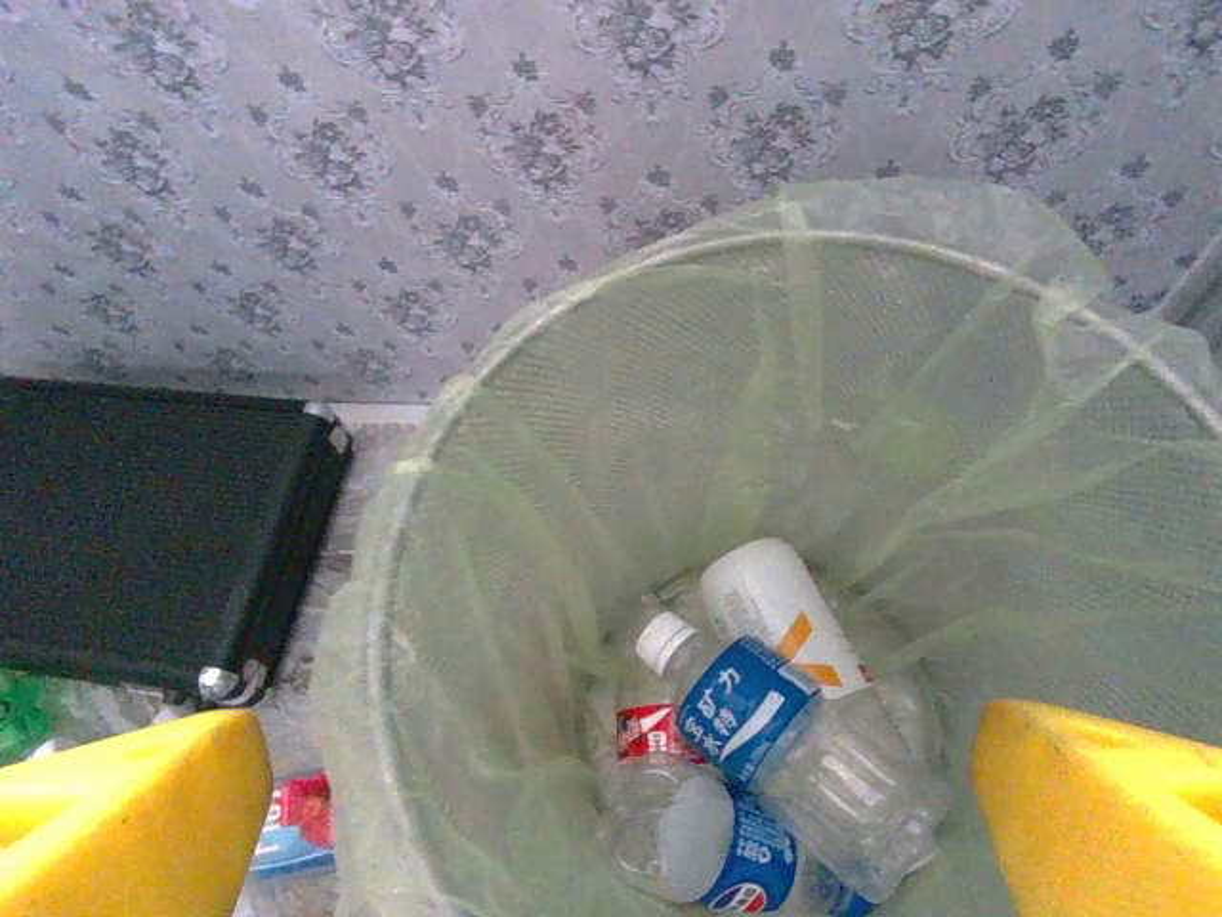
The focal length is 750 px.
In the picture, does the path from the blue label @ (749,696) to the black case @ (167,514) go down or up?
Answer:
Up.
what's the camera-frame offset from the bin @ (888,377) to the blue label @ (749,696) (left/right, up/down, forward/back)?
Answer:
Left by 0.048 m, down by 0.147 m, forward by 0.049 m.
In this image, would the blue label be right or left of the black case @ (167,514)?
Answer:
Right.
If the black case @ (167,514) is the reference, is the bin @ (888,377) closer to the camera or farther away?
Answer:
Closer.
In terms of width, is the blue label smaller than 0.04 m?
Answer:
No.
